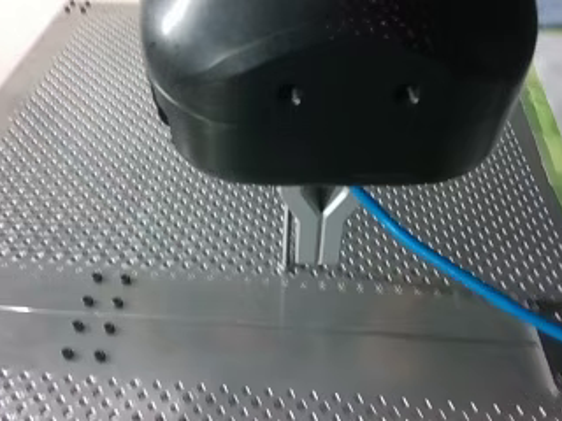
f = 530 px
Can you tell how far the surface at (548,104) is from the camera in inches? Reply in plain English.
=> About 32.5 in from the camera.
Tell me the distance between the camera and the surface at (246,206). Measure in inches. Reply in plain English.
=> Approximately 25.5 in.
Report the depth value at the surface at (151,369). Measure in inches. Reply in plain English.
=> 19.1 in or so.
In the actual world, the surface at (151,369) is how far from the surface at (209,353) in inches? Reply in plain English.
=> ~2.1 in
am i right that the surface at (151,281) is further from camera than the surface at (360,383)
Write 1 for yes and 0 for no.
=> 1
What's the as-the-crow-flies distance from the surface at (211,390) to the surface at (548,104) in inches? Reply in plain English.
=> Approximately 26.5 in.
